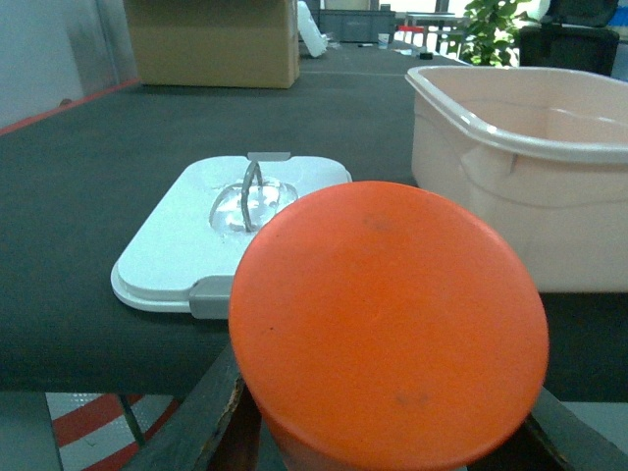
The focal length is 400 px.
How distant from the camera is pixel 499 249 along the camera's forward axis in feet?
0.214

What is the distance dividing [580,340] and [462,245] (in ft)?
1.073

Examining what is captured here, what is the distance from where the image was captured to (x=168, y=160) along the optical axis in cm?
63.9

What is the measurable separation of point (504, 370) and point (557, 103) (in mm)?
563

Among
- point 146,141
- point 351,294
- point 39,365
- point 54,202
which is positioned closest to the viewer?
point 351,294

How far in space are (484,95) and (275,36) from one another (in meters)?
0.773

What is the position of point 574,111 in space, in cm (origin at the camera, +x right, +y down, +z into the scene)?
(31.6, -16.6, 48.6)

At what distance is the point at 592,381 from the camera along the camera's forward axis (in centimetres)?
30.9

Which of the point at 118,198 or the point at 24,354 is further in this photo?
the point at 118,198

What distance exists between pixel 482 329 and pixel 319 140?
711mm

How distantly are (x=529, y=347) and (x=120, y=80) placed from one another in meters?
1.444

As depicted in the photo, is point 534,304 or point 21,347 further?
point 21,347

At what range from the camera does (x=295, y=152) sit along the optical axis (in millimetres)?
683

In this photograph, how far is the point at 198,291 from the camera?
1.077 feet

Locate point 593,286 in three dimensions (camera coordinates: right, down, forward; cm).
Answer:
(22.7, 3.5, 32.6)

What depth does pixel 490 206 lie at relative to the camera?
0.299m

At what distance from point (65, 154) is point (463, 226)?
2.494ft

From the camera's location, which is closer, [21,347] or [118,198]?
[21,347]

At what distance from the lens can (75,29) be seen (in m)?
1.023

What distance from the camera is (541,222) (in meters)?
0.284

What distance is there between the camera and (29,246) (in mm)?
411

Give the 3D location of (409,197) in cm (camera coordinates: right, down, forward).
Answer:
(1.5, -0.8, 6.9)

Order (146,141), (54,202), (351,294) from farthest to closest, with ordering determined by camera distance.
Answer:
1. (146,141)
2. (54,202)
3. (351,294)
